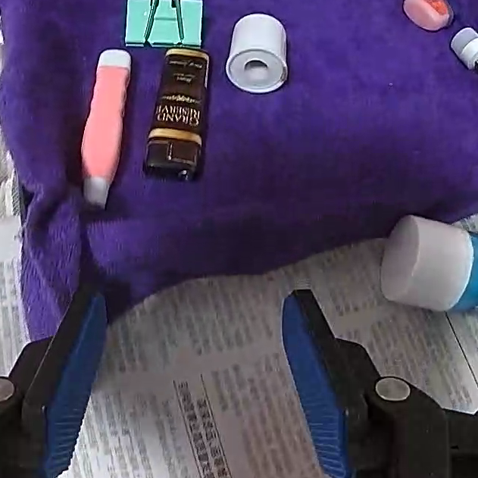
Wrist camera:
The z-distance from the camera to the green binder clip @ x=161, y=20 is 24 centimeters.
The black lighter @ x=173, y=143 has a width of 2 centimeters.
